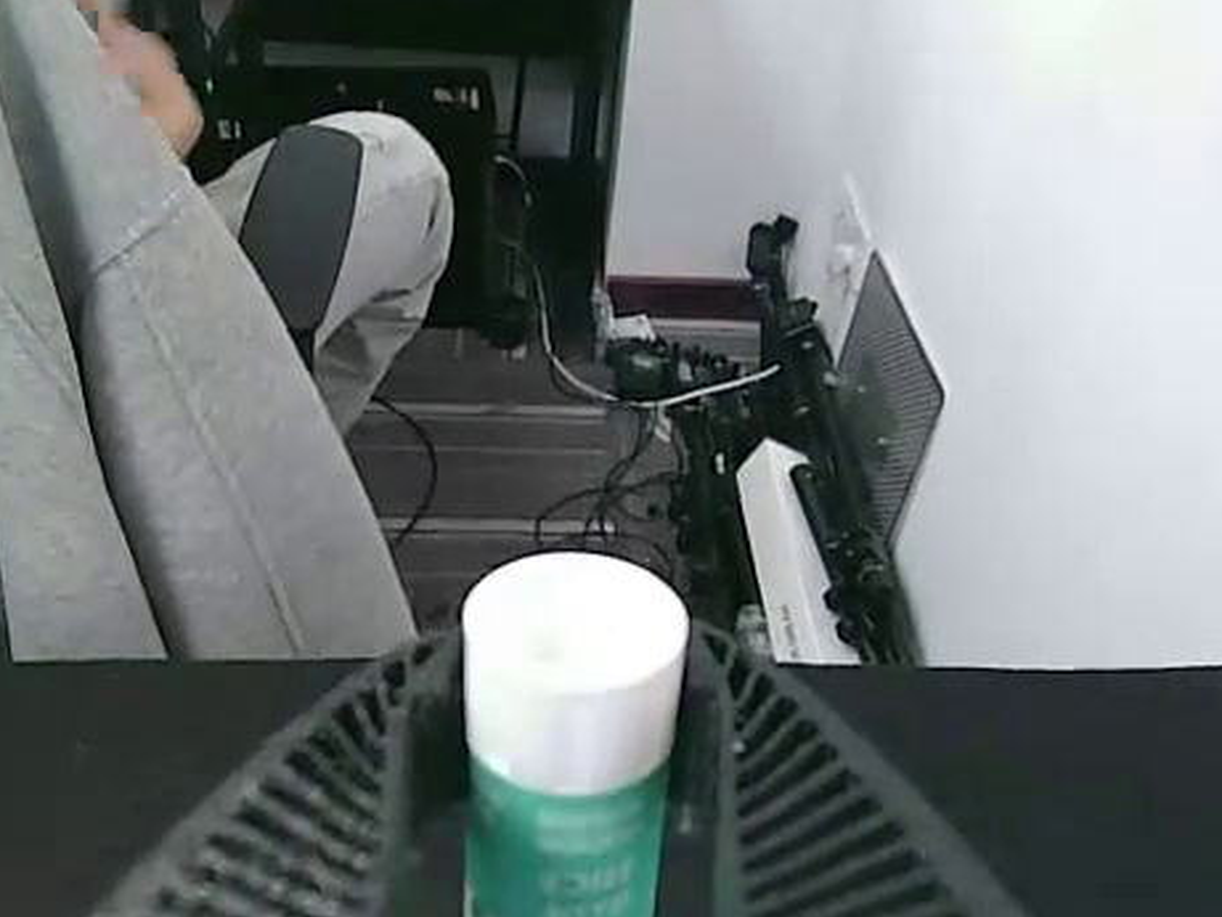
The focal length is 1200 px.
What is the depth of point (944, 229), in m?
1.16
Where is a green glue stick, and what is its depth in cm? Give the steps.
Pixel: (576, 640)
Edge pixels: (470, 822), (661, 822)
Size in pixels = 661 − 470 = 191 px
True size ≈ 2.0 cm
Distance from the camera = focal length × true size / size in pixels = 1200 × 2.0 / 191 = 12.6 cm
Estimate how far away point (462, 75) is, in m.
1.62
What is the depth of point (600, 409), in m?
1.64
